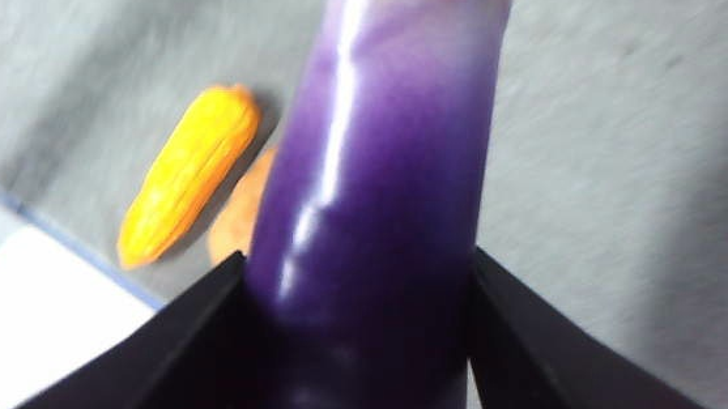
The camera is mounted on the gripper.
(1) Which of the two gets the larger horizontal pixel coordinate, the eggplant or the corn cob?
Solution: the eggplant
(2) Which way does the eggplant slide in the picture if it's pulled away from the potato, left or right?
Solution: right
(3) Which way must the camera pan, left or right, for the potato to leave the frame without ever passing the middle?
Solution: right
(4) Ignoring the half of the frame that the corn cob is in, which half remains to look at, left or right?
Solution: right
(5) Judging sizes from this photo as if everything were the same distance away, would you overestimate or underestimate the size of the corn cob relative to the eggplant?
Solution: underestimate
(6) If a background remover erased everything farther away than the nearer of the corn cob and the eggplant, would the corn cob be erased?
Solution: yes
